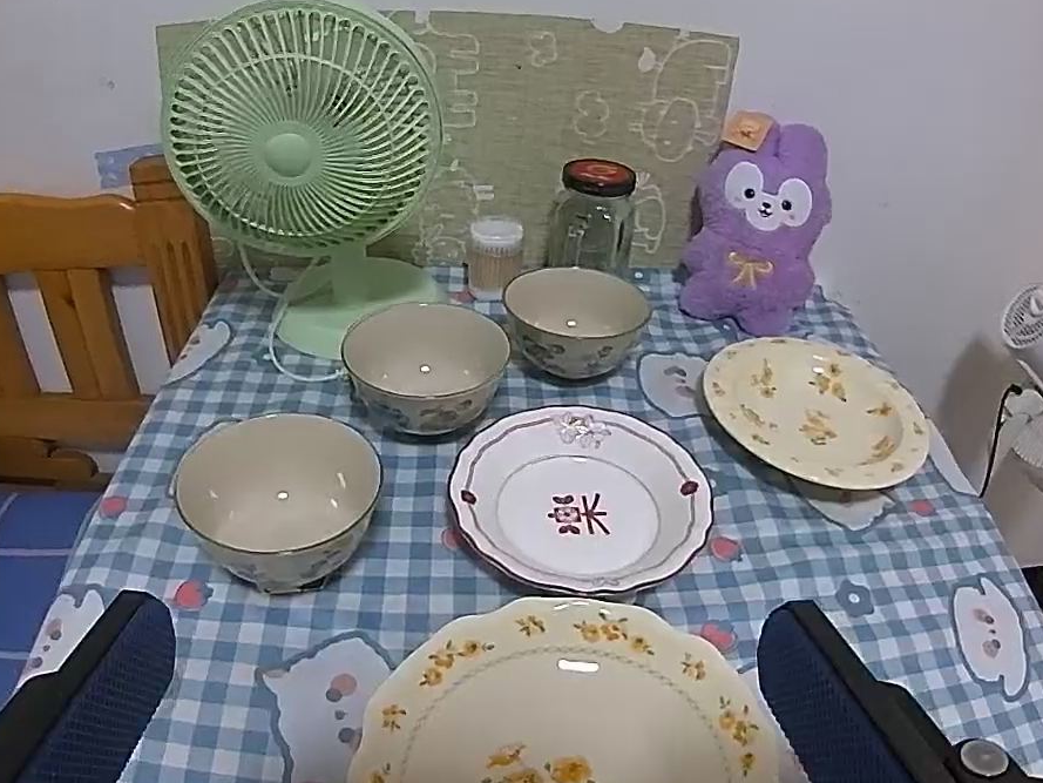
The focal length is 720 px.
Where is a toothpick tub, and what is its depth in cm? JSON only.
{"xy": [496, 252], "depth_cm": 70.6}
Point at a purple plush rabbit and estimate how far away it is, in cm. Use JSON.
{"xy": [764, 230], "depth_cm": 65.7}
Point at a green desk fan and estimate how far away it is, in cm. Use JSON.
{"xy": [299, 159], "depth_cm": 49.3}
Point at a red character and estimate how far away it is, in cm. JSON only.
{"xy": [588, 508], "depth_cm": 50.1}
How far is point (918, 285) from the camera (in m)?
0.804
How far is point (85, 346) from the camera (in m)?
0.832
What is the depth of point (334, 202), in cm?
52.6
